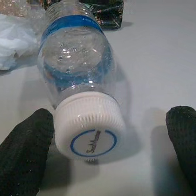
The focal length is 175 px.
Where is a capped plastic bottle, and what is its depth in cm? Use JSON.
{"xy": [79, 99], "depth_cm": 7.0}
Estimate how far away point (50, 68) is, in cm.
9.9
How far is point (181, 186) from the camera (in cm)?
8.6
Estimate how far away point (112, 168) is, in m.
0.093
